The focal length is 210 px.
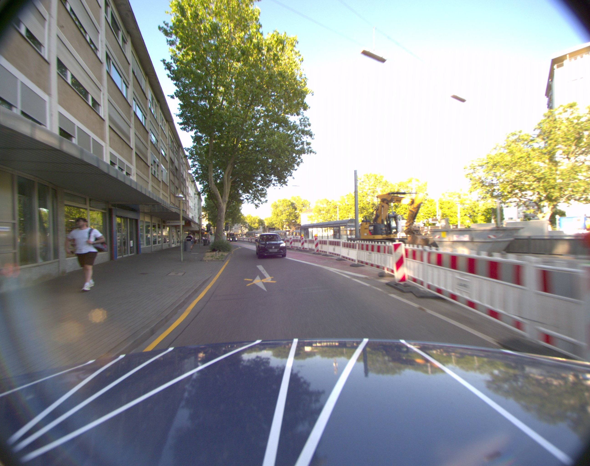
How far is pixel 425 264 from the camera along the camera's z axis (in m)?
4.56

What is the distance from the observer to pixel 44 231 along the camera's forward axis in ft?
21.1

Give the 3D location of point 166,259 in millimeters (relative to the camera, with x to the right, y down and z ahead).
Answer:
(-8149, 1515, 12972)

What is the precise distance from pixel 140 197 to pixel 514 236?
58.4ft

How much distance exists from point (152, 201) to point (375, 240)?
15138 millimetres

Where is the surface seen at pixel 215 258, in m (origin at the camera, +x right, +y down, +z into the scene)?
(-5.33, 1.54, 13.70)

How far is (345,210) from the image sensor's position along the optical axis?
75523 millimetres

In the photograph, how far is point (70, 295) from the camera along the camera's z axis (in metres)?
5.44

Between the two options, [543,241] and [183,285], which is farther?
[543,241]

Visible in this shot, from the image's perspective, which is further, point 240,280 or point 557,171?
point 557,171

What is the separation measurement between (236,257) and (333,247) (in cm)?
773

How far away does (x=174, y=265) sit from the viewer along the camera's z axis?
11068mm

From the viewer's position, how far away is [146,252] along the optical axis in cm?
1629

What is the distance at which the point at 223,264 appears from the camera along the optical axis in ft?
40.0

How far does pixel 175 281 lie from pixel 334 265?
6677mm

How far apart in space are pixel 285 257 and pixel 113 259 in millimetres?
9192

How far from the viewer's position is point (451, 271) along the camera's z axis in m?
3.75

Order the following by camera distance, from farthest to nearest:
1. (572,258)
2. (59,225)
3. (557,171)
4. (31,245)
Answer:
(557,171)
(572,258)
(59,225)
(31,245)

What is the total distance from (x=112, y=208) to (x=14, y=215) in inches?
257

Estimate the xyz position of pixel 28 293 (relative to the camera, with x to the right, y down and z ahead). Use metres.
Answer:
(-7.08, 1.53, 5.47)

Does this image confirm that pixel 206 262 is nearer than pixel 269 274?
No

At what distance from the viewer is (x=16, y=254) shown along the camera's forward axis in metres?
5.43

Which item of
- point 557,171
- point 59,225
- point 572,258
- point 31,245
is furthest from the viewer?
point 557,171
